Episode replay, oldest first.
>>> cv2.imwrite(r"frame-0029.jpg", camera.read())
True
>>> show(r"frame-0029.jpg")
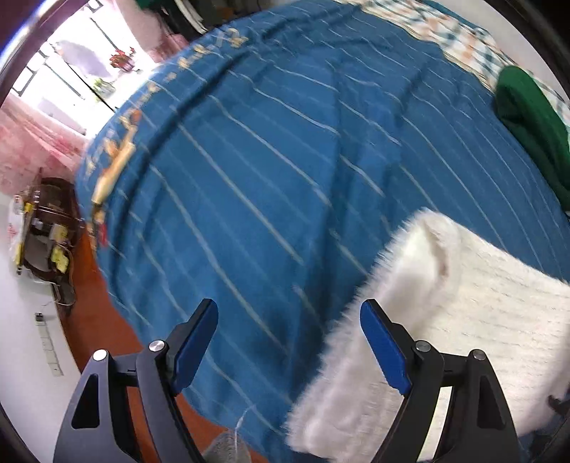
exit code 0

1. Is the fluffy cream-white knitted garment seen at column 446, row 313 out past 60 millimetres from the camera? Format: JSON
{"estimate": true}
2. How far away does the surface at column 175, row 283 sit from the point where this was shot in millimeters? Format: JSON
{"estimate_mm": 213}
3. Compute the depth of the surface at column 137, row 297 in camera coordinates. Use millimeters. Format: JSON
{"estimate_mm": 222}
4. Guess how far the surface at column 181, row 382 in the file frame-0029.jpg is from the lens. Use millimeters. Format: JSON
{"estimate_mm": 60}
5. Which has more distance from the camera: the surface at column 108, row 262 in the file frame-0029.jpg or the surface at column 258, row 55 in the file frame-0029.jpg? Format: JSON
{"estimate": "surface at column 258, row 55 in the file frame-0029.jpg"}
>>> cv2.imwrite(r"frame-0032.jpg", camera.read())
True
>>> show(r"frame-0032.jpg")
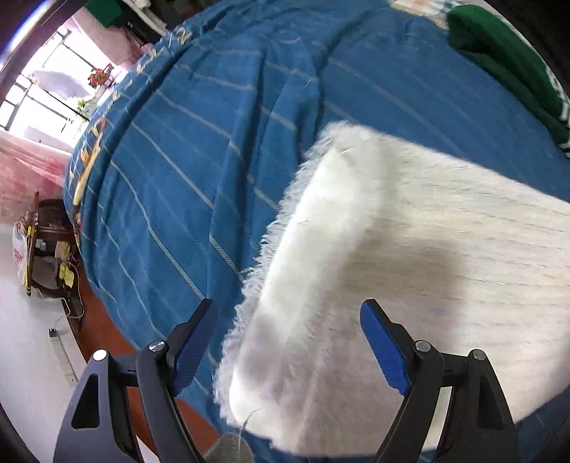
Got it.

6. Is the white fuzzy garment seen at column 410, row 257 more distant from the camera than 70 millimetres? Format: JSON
{"estimate": true}
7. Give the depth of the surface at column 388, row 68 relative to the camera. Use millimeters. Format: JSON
{"estimate_mm": 178}
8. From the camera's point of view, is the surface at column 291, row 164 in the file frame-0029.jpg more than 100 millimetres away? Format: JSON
{"estimate": true}
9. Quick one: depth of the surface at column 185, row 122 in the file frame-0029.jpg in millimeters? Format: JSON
{"estimate_mm": 248}
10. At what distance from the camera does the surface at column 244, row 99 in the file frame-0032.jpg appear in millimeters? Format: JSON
{"estimate_mm": 200}
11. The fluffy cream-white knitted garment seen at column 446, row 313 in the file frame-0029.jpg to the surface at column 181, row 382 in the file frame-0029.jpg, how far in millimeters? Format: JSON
{"estimate_mm": 201}
